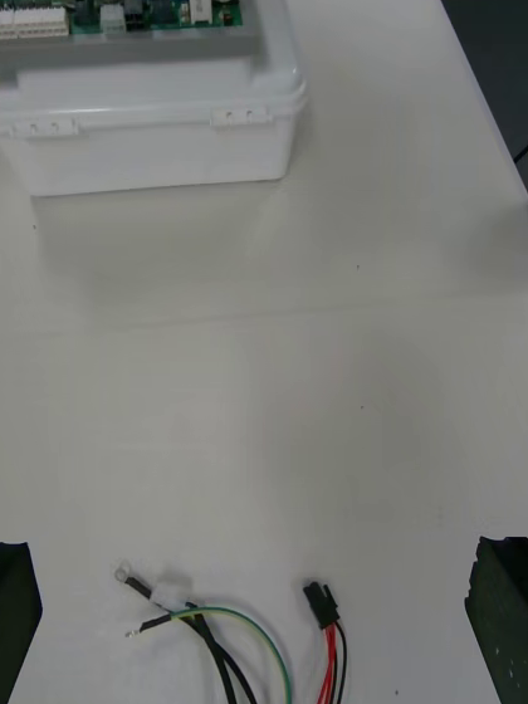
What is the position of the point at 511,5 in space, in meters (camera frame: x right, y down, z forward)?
(0.931, -1.308, 1.787)

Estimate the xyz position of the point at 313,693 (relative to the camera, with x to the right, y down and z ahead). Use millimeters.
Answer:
(30, 207, 303)

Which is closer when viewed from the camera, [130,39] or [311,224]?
[130,39]

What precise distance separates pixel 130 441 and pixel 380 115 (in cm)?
40.7

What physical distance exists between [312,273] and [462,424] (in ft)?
0.558

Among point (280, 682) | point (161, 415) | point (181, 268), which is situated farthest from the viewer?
point (181, 268)

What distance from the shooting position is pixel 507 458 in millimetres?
365

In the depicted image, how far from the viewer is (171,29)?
1.030 ft

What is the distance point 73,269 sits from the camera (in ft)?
1.350

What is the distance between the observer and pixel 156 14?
31.0 cm

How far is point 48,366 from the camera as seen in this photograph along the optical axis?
14.87 inches

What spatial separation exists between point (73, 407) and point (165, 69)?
0.251 meters

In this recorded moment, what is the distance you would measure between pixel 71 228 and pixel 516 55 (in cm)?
188.0

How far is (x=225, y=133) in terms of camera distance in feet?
1.272

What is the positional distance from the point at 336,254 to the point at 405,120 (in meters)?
0.192

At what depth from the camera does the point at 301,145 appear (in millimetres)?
480

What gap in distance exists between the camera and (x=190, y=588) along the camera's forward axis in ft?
1.057

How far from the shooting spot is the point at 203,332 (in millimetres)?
394

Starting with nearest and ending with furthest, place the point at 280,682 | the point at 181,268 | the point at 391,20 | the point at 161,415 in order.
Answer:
1. the point at 280,682
2. the point at 161,415
3. the point at 181,268
4. the point at 391,20

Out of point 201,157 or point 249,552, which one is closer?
point 249,552

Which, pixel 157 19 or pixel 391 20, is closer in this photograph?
pixel 157 19

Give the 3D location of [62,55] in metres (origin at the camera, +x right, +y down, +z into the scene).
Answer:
(-0.131, -0.192, 0.310)

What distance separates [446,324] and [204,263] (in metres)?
0.210
